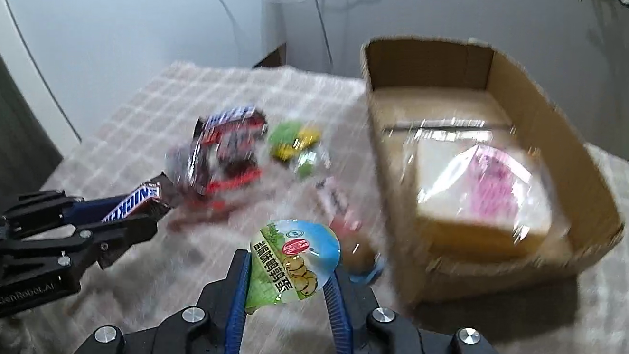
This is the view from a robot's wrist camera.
The real-world width of the green egg-shaped snack pack is close to 0.032 metres.
The distance between the lens and the cardboard box located at (x=415, y=79) is 0.294 metres.
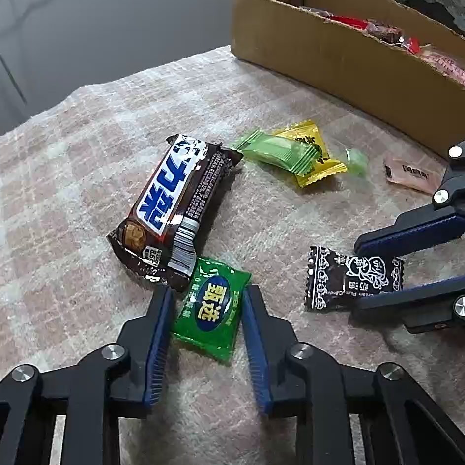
The real-world width of the green snack packet located at (x=206, y=323) is close to 0.022 metres.
The distance between the lens and the cardboard box is 0.159 metres.
